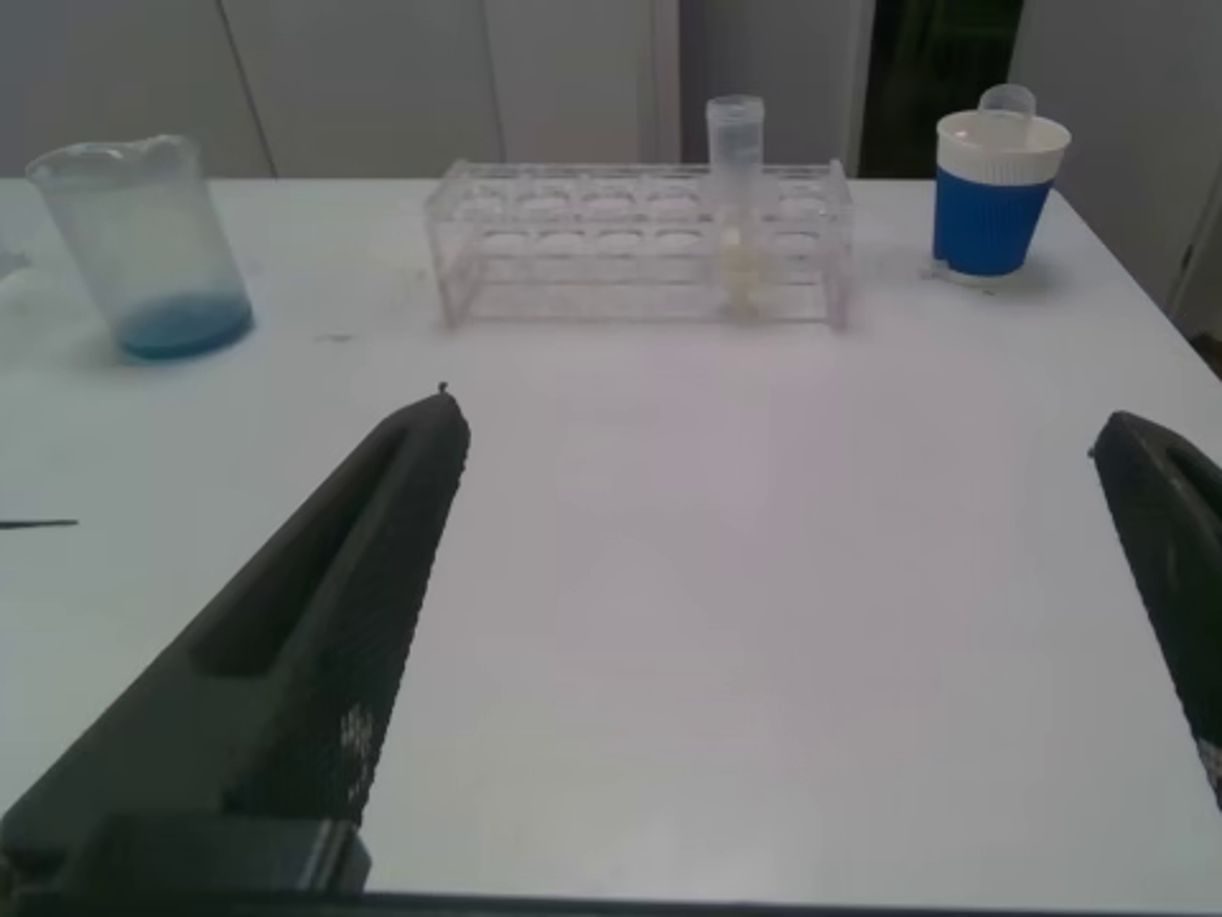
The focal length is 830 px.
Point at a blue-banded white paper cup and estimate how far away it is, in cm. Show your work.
Pixel: (1004, 143)
Edges: (937, 164), (1042, 203)
Apparent size = √((1042 - 937)² + (203 - 164)²) = 112 px
Real size ≈ 6.8 cm
Depth = focal length × real size / apparent size = 830 × 6.8 / 112 = 50.4 cm
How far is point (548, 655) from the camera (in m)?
0.308
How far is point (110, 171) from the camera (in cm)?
42.1
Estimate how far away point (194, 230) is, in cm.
44.4
